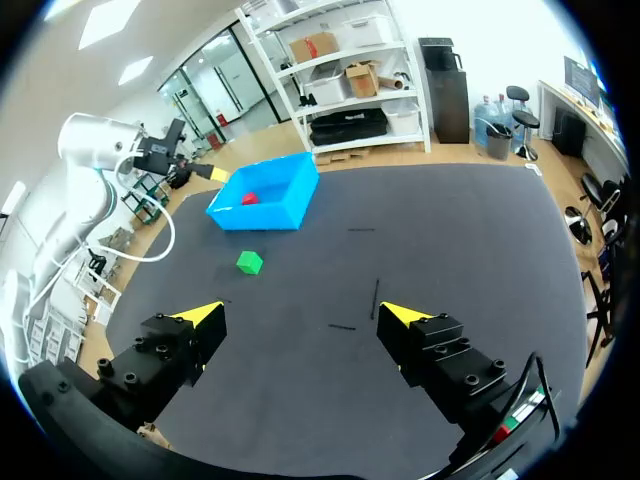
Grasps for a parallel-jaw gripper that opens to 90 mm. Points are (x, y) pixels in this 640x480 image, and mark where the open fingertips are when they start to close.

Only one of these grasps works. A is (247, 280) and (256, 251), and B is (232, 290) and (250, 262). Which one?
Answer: A

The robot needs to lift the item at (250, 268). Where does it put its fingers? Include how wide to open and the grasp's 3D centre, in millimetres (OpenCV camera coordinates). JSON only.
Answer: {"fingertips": [[239, 278], [257, 250]], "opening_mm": 64, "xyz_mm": [-112, 59, 380]}

